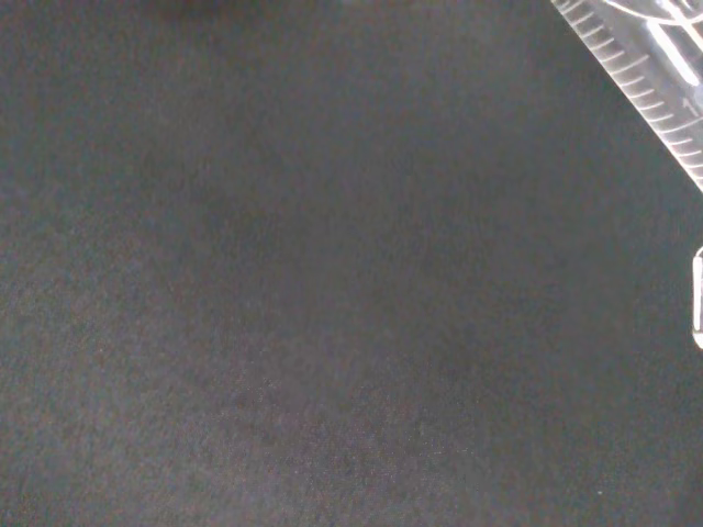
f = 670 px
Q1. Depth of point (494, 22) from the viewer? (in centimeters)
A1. 25.1

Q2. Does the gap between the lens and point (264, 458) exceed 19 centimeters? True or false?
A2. true

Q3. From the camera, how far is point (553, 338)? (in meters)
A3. 0.239

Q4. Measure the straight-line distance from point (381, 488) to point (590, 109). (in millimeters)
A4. 156

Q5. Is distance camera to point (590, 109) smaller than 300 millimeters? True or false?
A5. true

